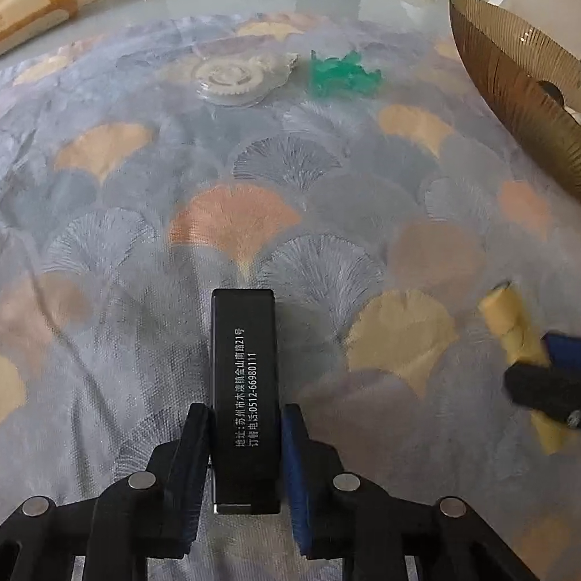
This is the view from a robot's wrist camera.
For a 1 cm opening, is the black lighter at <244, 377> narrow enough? no
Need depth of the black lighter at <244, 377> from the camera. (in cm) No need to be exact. Roughly 12 cm.
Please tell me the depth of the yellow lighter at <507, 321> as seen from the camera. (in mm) About 119 mm from the camera.
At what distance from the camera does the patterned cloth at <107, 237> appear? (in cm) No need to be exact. Approximately 15 cm.
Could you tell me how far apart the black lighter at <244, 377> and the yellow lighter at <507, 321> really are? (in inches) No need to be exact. It comes to 4 in.
